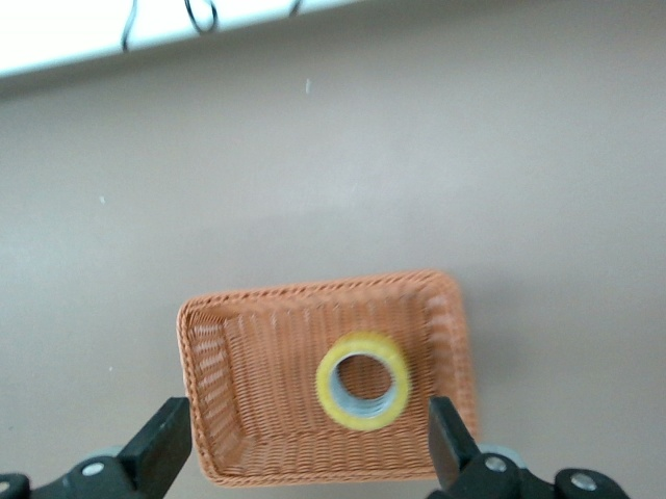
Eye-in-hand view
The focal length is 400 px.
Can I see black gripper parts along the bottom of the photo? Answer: Yes, on both sides.
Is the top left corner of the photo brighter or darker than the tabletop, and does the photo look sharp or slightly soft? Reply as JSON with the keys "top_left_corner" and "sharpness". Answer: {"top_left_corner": "brighter", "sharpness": "slightly soft"}
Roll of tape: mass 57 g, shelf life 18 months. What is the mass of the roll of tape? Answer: 57 g
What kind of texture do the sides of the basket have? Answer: The sides have a woven, wicker-like texture.
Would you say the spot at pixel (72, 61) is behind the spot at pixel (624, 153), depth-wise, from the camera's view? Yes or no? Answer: yes
